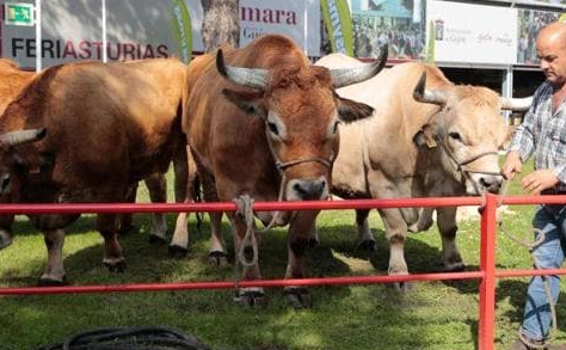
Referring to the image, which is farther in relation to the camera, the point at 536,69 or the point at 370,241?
the point at 536,69

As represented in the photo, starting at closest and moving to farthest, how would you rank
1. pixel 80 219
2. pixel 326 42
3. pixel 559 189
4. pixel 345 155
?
pixel 559 189 → pixel 345 155 → pixel 80 219 → pixel 326 42

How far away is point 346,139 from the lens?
7.33 meters

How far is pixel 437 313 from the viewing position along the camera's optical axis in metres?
6.04

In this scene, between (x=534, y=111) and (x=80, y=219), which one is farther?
(x=80, y=219)

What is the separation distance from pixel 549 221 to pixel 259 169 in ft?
7.34

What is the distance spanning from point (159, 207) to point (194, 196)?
5.25m

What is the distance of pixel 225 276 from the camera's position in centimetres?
744

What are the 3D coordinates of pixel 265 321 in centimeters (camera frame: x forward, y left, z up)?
(580, 13, -110)

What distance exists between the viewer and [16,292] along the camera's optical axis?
3922mm

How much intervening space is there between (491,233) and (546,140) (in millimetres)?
1001

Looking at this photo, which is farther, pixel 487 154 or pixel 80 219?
pixel 80 219

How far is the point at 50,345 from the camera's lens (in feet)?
15.8

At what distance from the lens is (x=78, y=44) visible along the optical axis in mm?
23888

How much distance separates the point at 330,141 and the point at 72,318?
236 centimetres

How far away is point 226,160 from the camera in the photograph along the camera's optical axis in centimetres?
629

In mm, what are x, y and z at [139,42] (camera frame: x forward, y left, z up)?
(25145, 4638, 4271)

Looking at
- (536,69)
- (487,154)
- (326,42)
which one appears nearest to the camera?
(487,154)

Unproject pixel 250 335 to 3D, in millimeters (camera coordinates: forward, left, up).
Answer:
(5473, 232, -1132)

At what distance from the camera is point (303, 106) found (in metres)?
5.43

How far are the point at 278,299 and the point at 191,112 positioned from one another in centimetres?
228

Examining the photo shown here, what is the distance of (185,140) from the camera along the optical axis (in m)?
8.95

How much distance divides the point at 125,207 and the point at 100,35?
21.7 meters
